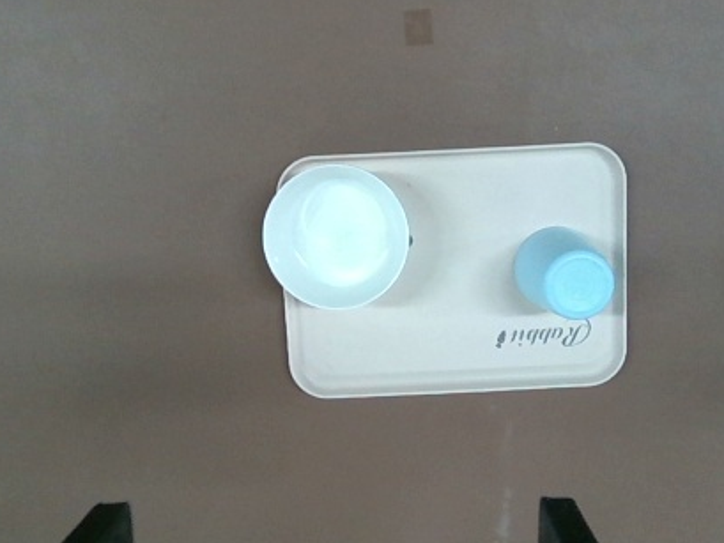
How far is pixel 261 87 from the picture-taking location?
594 millimetres

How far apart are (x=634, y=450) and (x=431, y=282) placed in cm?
25.0

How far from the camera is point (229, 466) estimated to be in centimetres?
65.3

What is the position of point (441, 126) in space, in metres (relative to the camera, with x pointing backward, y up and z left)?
(-0.594, 0.127, -0.070)

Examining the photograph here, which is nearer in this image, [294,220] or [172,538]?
[294,220]

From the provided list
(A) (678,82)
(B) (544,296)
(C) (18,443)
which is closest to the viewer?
(B) (544,296)

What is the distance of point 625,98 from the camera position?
22.98 inches

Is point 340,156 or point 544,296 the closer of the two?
point 544,296

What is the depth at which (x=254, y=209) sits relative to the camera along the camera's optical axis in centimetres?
61.2

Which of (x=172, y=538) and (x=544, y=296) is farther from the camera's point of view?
(x=172, y=538)

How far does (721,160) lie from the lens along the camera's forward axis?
23.22 inches

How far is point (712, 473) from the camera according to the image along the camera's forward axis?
2.092 ft

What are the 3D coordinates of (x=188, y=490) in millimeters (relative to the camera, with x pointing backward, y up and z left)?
(-659, -208, 164)

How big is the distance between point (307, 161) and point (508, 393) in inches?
11.01

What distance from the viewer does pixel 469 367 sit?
0.628 metres

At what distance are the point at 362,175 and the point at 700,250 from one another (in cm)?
31.2

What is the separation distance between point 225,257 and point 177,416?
0.158 meters

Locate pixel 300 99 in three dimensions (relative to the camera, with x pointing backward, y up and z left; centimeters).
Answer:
(-59.4, 14.9, 5.4)

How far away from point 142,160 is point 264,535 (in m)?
0.369

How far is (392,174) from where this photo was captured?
60.0 centimetres

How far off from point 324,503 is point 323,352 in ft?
0.485

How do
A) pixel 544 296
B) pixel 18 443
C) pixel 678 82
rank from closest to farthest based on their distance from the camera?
1. pixel 544 296
2. pixel 678 82
3. pixel 18 443

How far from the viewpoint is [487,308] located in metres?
0.618
